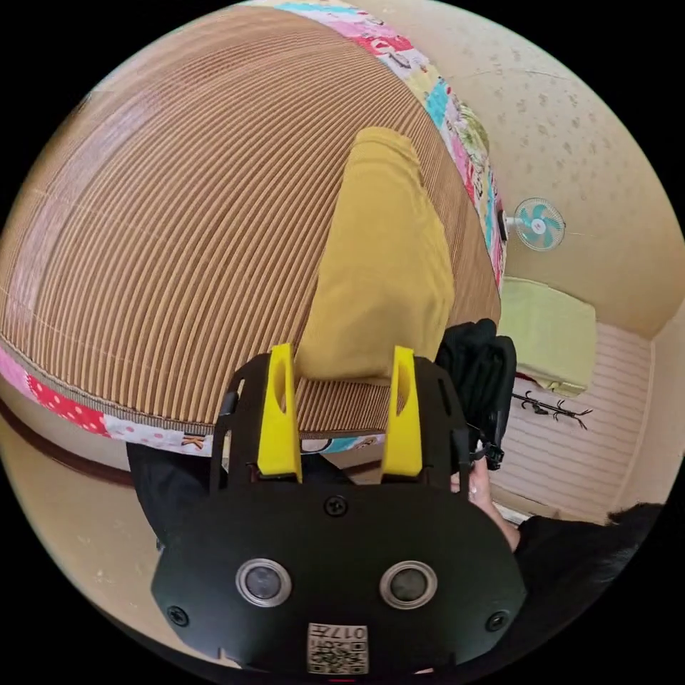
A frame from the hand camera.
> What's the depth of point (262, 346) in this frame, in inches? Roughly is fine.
8 in.
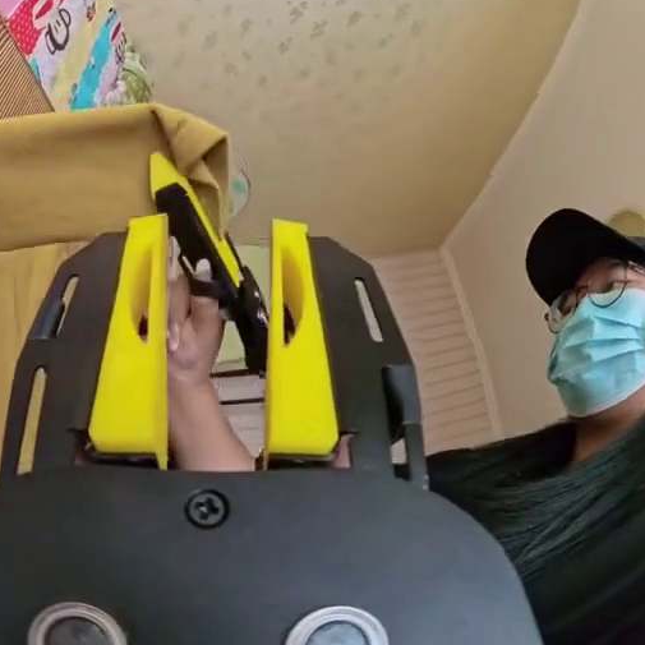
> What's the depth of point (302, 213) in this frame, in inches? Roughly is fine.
105 in.
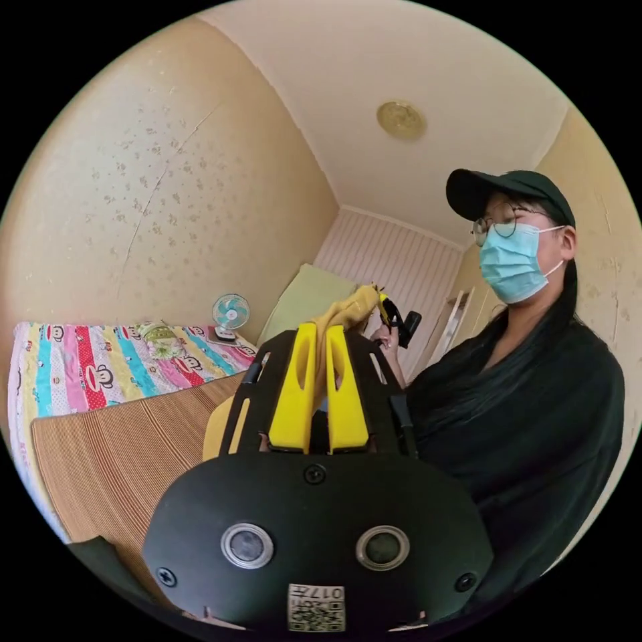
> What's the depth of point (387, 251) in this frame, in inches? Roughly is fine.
106 in.
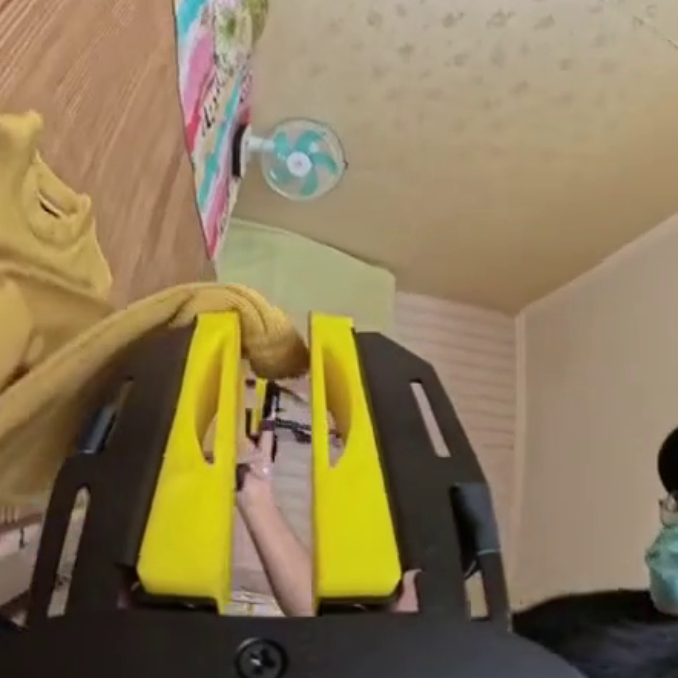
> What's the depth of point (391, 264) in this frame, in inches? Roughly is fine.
124 in.
